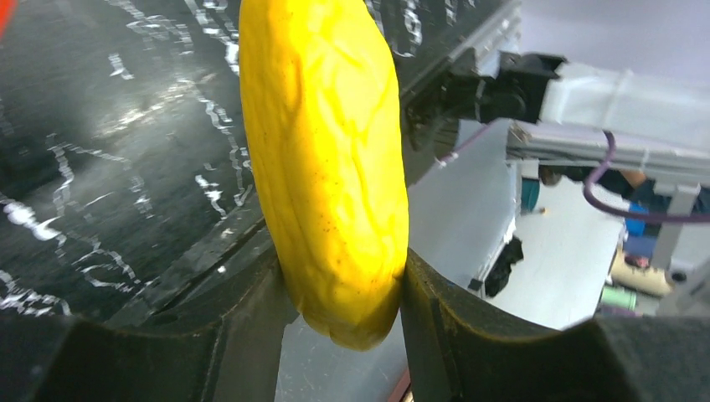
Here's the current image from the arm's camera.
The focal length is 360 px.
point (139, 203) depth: 248 mm
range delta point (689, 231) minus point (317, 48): 622 mm
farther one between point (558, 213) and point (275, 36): point (558, 213)
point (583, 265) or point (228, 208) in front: point (228, 208)
